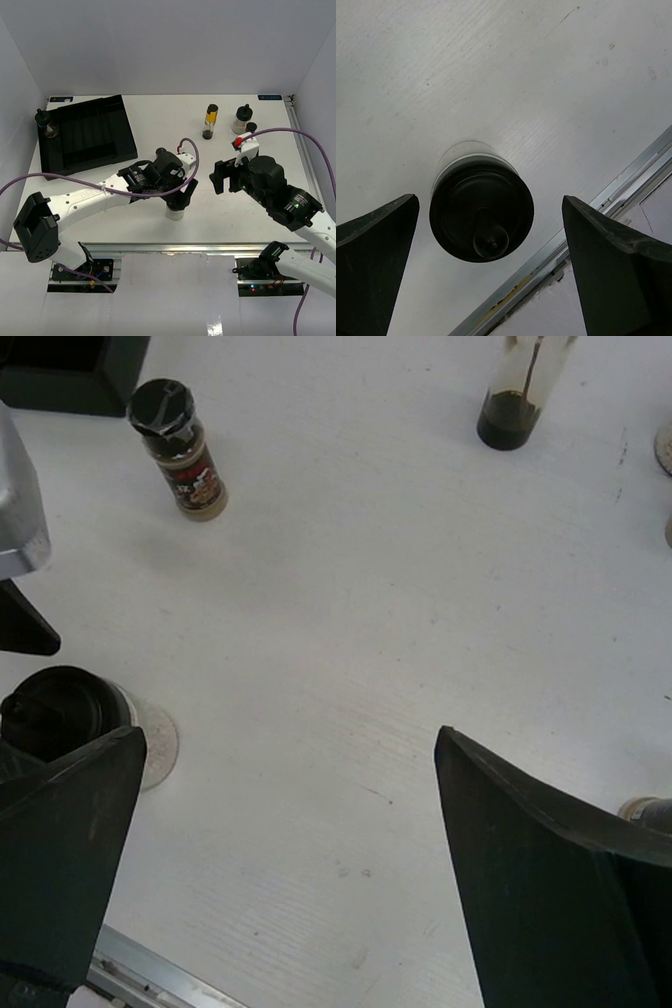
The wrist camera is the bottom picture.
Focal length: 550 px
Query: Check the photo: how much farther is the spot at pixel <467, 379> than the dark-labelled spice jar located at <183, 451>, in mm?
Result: Approx. 101 mm.
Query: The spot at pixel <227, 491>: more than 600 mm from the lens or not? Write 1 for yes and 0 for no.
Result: 0
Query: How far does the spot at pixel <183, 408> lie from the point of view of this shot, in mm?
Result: Approx. 327 mm.
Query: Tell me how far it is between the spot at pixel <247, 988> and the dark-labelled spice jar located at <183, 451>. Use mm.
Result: Approx. 345 mm.
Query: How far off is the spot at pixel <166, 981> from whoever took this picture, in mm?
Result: Approx. 343 mm.
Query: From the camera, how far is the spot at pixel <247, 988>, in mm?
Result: Approx. 340 mm.
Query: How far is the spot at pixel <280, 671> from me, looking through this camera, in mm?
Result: Approx. 392 mm.
